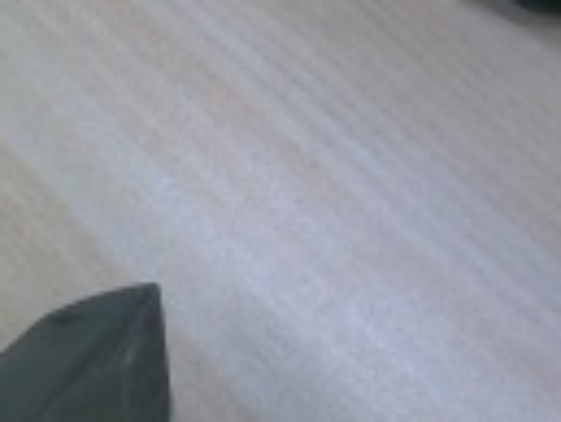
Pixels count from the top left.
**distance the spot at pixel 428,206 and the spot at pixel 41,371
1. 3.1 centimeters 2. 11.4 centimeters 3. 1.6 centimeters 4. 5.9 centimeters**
4

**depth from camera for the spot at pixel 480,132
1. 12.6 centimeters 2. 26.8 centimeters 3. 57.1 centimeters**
1

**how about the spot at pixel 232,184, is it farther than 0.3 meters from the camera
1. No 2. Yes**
1

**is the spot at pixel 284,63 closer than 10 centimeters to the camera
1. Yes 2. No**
2

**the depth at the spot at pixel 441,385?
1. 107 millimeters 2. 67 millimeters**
1

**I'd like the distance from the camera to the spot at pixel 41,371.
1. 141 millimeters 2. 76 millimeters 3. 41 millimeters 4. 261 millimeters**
2

